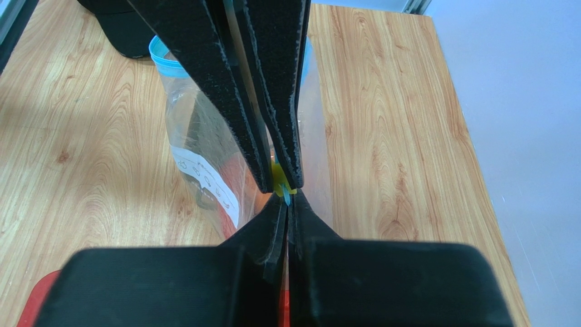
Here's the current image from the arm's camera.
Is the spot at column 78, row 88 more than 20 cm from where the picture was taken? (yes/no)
yes
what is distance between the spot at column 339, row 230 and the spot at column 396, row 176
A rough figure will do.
About 12 cm apart.
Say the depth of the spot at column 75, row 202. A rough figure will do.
The depth is 35 cm.
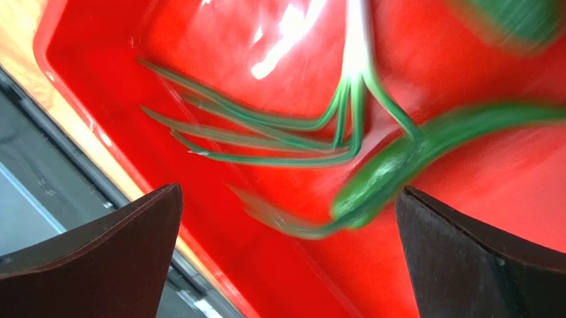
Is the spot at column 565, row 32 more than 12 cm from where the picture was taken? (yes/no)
yes
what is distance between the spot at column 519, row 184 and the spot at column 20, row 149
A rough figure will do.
About 56 cm apart.
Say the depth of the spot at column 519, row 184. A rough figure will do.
The depth is 23 cm.
